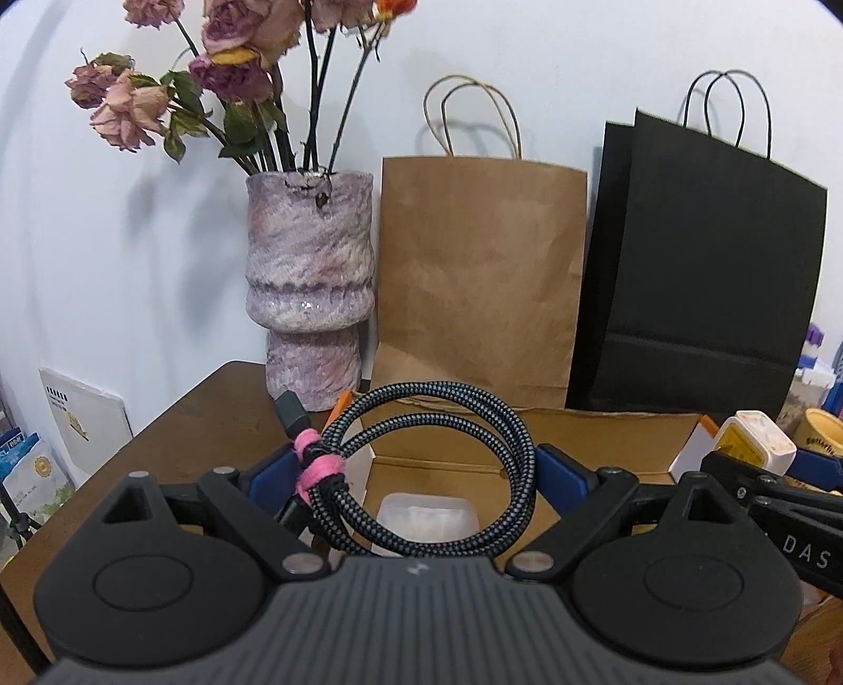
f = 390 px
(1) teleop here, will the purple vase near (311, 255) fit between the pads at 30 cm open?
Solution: yep
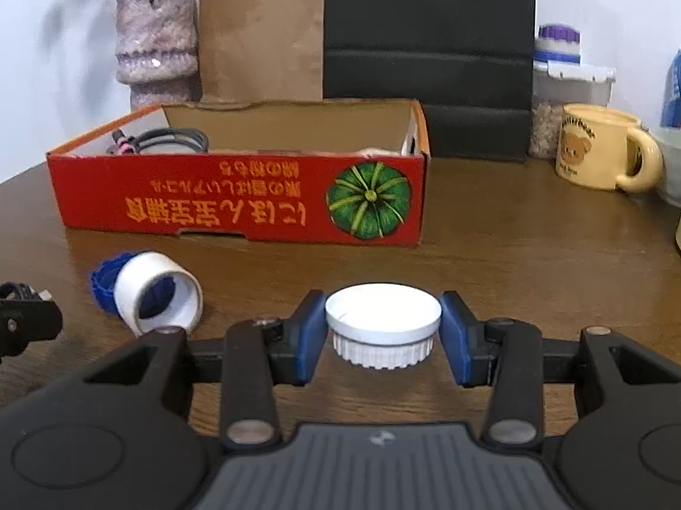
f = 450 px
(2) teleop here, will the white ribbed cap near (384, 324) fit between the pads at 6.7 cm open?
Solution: yep
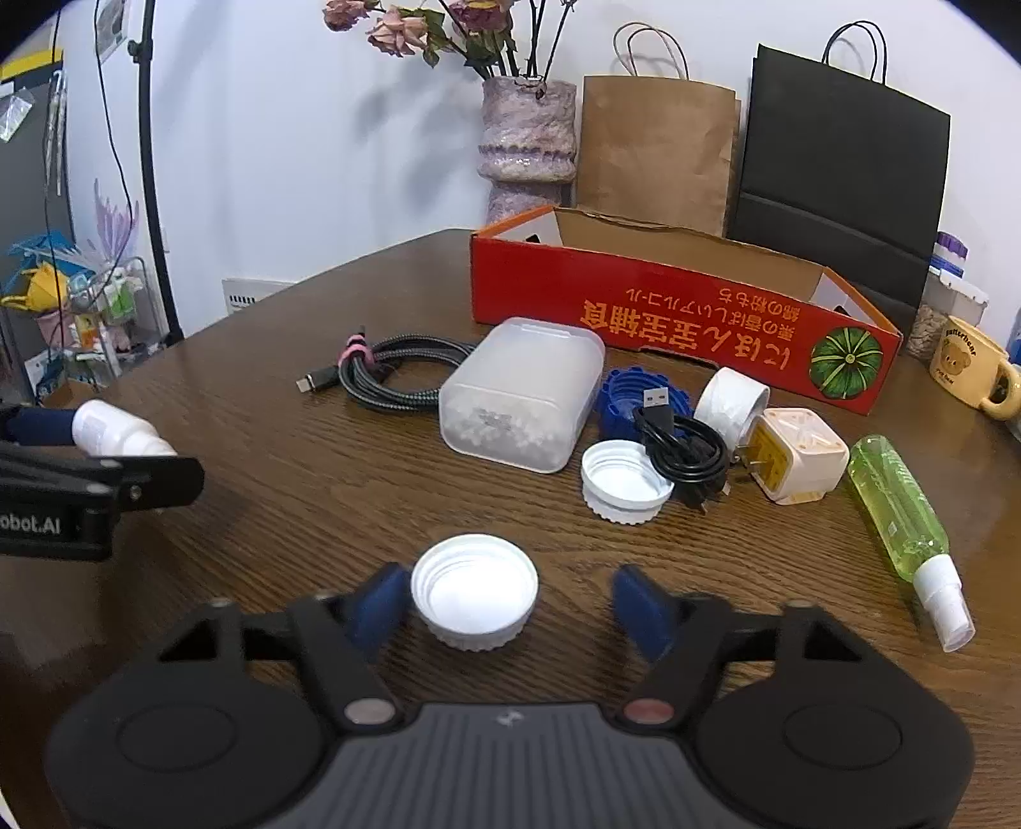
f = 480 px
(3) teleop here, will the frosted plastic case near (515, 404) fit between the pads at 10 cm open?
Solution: yep
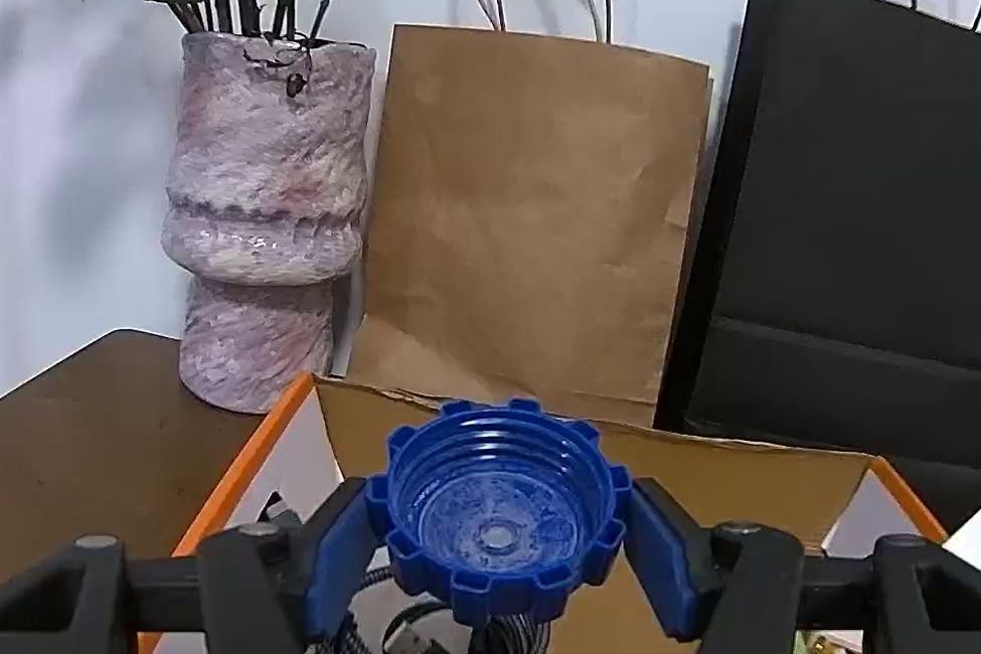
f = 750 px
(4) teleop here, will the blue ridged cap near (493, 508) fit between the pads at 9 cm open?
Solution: yep
